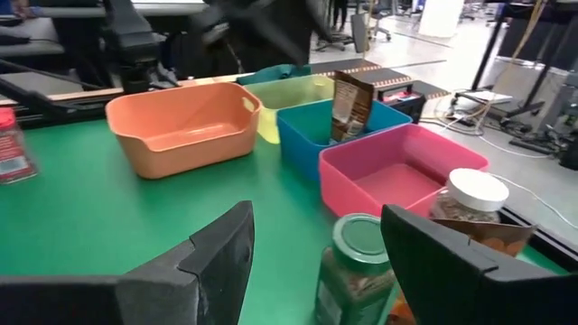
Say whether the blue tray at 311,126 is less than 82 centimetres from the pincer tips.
Yes
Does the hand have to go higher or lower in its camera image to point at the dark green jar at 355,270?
Down
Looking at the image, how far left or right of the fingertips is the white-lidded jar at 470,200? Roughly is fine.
13 centimetres to the right
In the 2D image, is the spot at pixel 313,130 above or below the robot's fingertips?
Above
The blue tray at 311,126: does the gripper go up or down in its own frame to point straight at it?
Down
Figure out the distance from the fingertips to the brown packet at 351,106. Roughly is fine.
36 centimetres
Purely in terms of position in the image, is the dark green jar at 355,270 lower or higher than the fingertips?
Lower
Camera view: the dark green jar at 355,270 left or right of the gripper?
Right
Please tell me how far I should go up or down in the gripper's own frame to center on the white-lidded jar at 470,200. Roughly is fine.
6 centimetres down
